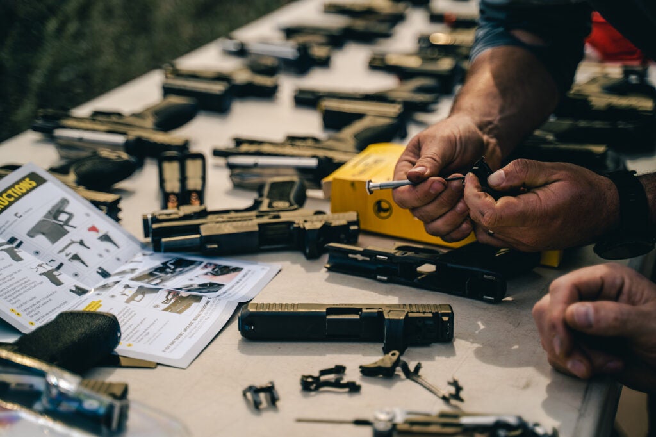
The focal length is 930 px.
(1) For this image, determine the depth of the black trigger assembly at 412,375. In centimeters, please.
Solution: 68.5
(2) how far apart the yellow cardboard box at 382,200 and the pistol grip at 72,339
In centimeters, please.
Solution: 34.2
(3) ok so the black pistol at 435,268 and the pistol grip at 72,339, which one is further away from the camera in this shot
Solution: black pistol
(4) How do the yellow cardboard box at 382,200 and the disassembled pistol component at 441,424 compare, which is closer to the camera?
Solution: disassembled pistol component
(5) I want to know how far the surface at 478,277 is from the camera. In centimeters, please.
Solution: 78.0
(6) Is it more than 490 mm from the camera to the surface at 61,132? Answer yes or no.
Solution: yes
